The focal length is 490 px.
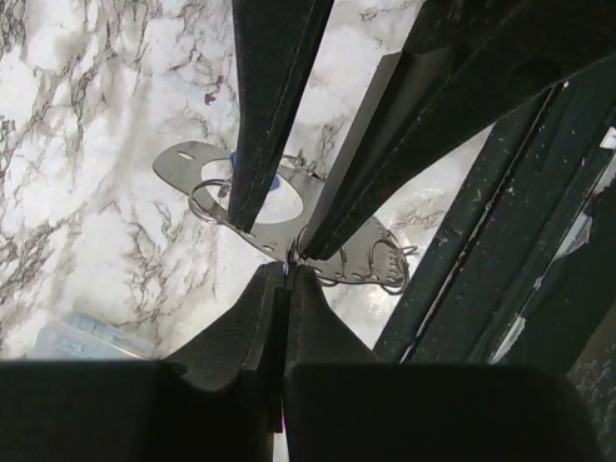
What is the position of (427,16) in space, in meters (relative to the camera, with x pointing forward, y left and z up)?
(0.116, -0.029, 0.051)

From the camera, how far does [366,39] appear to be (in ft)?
1.19

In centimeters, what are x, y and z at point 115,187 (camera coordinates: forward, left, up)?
(40.2, 15.8, 3.6)

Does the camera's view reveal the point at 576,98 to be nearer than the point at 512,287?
Yes

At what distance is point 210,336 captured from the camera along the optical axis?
9.1 cm

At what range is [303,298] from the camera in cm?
11.3

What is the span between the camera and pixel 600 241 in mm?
385

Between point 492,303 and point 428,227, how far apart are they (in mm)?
85

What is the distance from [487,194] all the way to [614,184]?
3.77 inches

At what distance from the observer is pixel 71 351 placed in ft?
1.31

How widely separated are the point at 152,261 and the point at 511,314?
0.30 m

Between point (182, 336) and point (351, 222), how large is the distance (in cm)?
34.0

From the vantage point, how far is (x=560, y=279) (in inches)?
15.58

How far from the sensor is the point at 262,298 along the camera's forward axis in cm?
11.3

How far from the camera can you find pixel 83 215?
41.0 cm

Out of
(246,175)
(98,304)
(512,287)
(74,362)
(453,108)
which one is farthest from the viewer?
(98,304)

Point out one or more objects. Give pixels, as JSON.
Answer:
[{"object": "flat perforated silver ring plate", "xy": [269, 208]}]

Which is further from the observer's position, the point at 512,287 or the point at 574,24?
the point at 512,287
